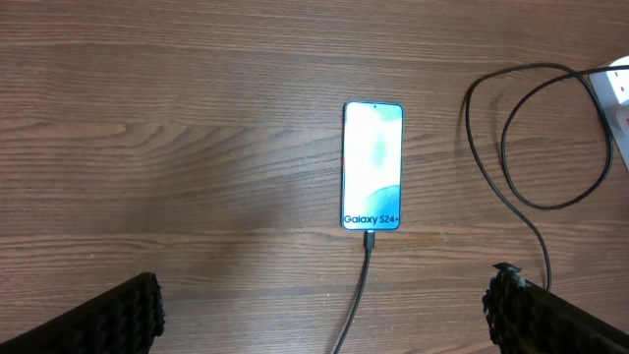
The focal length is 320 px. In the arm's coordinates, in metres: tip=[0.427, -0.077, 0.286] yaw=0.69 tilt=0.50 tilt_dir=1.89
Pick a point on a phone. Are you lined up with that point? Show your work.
Phone: at (374, 119)
Spot straight below the gripper: (266, 206)
Gap right in the picture ≈ 0.130 m
Gap up in the picture ≈ 0.108 m
Picture right, in the arm's axes = (cos(yaw), sin(yaw)) = (cos(0.69), sin(0.69)) = (0.771, 0.637)
Picture up, in the arm's axes = (-sin(yaw), cos(yaw)) = (-0.637, 0.771)
Move = gap right · picture right + gap up · picture up = 0.130 · (0.771, 0.637) + 0.108 · (-0.637, 0.771) = (0.031, 0.166) m
New position = tip + move = (0.427, -0.077) + (0.031, 0.166) = (0.458, 0.089) m
Distance to move = √(0.031² + 0.166²) = 0.169 m
Lined up (within 0.02 m)? 0.169 ≥ 0.02, so no
